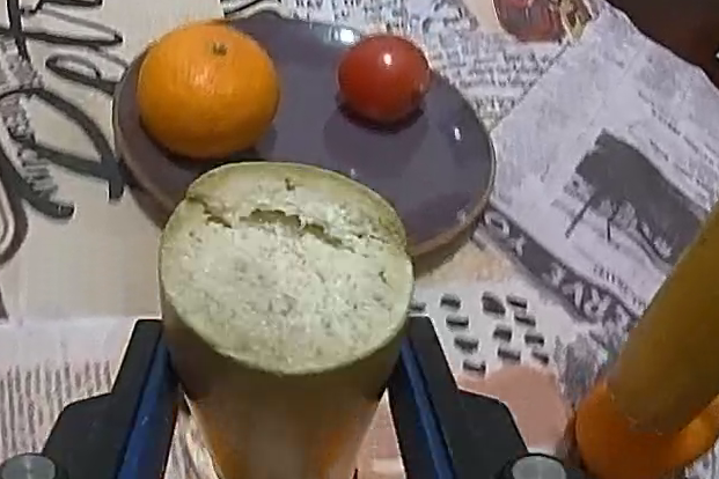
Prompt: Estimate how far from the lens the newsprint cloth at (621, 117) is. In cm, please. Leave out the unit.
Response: 42.1

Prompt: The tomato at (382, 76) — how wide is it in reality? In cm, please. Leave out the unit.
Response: 5.0

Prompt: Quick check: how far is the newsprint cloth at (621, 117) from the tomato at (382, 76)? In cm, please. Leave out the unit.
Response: 17.3

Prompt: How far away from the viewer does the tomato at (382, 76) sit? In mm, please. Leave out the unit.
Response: 367

